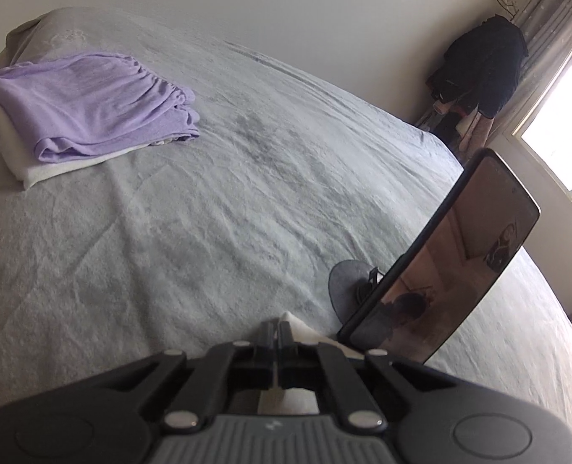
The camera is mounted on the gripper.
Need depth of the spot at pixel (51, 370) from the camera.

0.096 metres

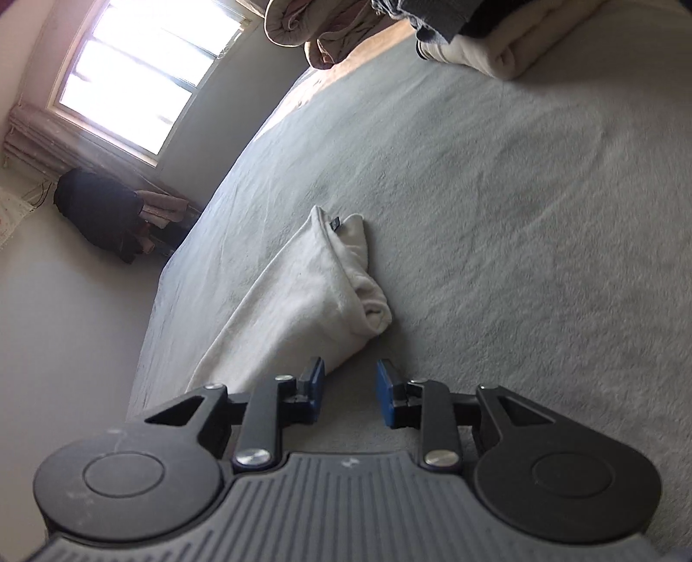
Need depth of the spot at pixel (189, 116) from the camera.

1.954 metres

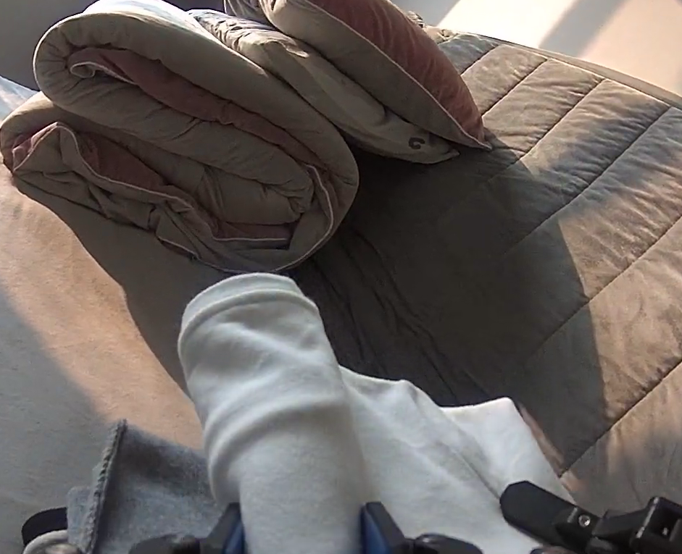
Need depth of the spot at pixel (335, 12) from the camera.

0.654 metres

